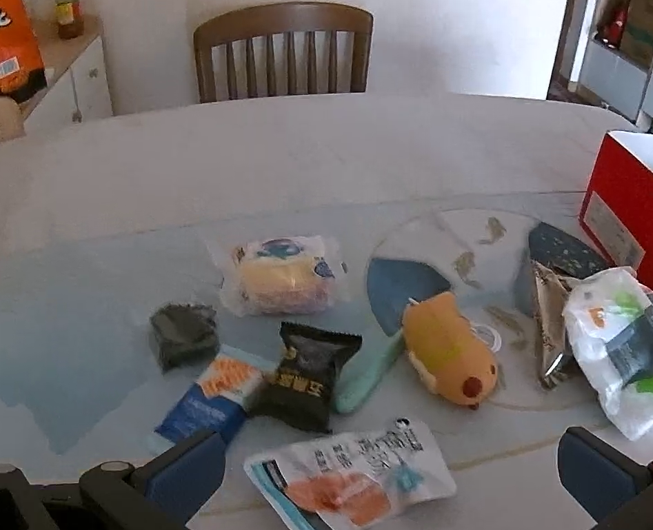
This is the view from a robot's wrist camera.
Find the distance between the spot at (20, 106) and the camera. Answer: 713 millimeters.
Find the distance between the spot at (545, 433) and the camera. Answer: 313 millimeters.
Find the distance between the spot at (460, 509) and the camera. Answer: 274 millimeters.
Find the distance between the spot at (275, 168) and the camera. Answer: 580 millimeters.
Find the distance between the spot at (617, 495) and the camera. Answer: 89 millimeters.
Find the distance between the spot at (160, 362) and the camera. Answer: 350 millimeters.
